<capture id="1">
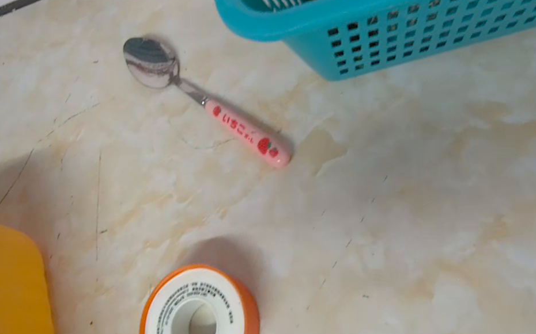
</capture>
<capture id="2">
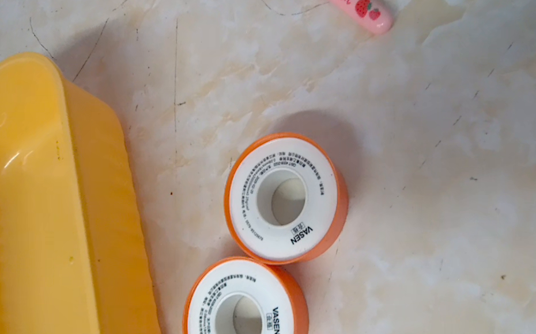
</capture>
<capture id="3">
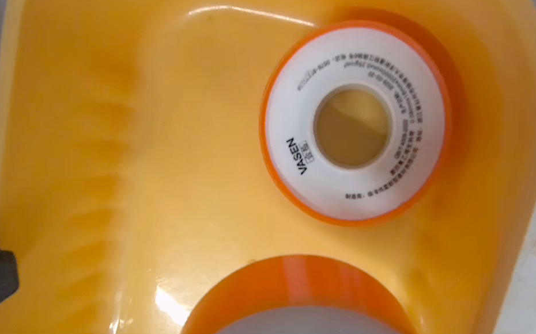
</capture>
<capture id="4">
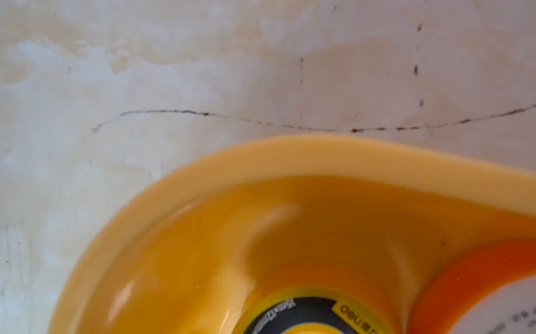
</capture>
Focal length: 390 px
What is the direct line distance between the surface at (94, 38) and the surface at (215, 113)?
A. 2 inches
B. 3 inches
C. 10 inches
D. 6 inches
A.
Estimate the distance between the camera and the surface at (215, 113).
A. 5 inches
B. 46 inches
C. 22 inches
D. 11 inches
A.
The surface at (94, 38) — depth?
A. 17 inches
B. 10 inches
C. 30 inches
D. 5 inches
D.
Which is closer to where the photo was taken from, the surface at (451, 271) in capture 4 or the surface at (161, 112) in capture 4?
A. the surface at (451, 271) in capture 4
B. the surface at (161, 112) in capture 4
A.
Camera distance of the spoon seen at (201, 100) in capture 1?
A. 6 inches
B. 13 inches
B.
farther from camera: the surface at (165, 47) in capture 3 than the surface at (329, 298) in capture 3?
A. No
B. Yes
B.
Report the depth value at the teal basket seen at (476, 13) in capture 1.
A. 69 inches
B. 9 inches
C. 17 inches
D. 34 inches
B.
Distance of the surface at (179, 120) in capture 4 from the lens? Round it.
5 inches
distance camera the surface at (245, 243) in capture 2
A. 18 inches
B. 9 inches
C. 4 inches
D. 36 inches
B.
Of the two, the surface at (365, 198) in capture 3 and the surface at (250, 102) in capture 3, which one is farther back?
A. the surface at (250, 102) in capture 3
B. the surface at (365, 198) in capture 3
A.
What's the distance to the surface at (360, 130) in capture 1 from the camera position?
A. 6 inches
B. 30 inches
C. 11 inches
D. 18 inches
C.
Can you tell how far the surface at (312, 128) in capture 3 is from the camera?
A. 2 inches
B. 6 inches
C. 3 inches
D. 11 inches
B.
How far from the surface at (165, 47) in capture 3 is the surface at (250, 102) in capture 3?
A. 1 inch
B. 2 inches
B.
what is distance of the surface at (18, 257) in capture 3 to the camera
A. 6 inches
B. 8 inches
A.
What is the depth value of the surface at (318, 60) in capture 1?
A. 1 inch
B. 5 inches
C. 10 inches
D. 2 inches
C.
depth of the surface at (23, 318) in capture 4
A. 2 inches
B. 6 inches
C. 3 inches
B.
